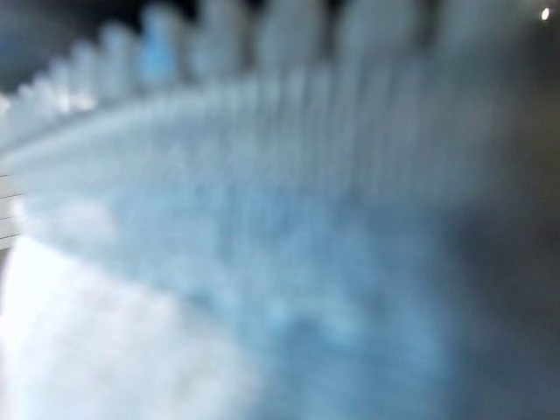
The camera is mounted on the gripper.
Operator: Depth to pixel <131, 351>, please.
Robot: 11.5 cm
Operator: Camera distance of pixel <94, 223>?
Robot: 13.2 cm
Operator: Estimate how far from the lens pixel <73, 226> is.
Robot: 13.7 cm
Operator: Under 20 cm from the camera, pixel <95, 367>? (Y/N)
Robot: Y
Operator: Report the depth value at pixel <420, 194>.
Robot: 8.4 cm
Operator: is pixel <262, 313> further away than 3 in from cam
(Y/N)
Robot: Y
